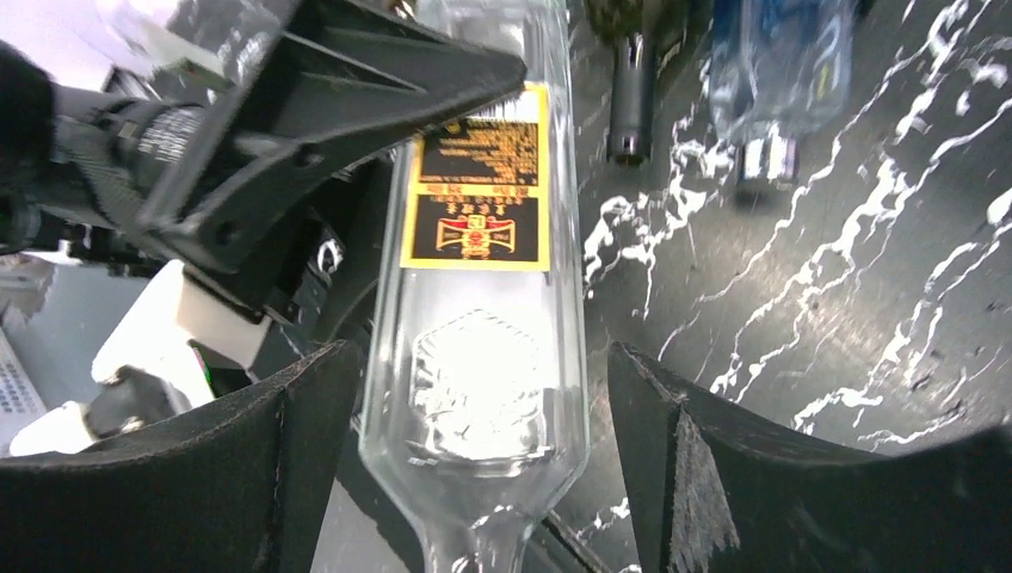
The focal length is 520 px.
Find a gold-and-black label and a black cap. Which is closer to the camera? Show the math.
Gold-and-black label: at (475, 221), depth ~ 16.3 cm
Black cap: at (630, 134), depth ~ 32.5 cm
Compare the depths: 16.3 < 32.5
Answer: gold-and-black label
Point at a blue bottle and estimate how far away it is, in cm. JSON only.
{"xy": [782, 38], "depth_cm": 28.2}
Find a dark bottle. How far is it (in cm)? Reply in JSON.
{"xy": [637, 24], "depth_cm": 32.6}
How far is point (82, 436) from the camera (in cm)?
14.7
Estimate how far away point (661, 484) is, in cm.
10.1
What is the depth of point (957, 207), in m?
0.30
